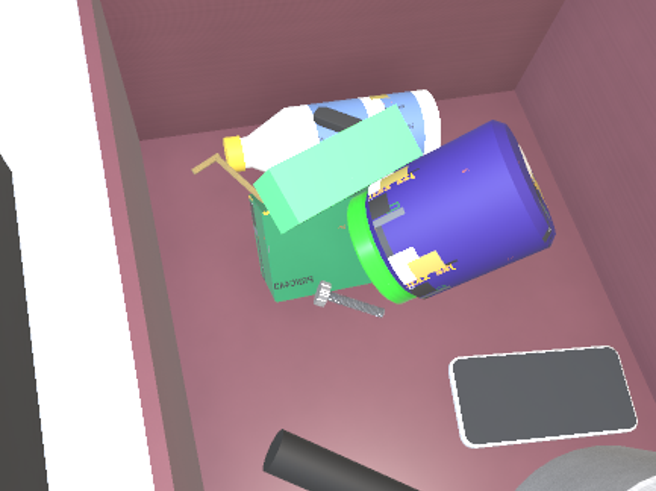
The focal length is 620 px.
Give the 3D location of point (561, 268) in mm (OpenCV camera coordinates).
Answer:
(218, 22, 570)

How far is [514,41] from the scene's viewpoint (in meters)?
0.591

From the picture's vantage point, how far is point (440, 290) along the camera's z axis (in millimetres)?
410

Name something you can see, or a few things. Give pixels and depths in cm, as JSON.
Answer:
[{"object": "phone", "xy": [540, 396], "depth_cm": 50.2}, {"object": "plug", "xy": [334, 118], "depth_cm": 51.5}, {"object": "block", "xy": [337, 168], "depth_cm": 37.8}]

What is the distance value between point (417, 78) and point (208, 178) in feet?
0.722

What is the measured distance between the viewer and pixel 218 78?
535 mm

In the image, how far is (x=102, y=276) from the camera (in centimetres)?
123.0

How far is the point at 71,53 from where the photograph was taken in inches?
57.70

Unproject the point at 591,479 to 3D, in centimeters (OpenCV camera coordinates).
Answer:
(16.0, 14.2, 36.0)

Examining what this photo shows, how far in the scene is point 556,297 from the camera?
0.555 m

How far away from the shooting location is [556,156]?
60.6 centimetres

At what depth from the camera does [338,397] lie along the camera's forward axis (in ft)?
1.615
